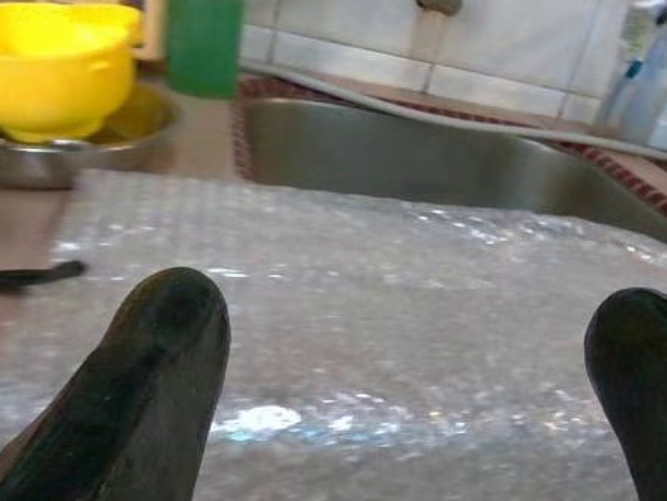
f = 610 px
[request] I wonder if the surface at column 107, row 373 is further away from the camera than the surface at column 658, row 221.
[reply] No.
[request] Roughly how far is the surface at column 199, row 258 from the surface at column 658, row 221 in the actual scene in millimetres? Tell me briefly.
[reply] Estimated: 473 millimeters.
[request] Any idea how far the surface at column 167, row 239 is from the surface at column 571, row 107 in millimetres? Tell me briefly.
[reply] Around 668 millimeters.
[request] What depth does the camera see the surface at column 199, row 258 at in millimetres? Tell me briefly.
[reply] That's 254 millimeters.
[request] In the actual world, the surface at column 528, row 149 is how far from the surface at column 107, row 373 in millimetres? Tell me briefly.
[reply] Around 675 millimeters, point to point.
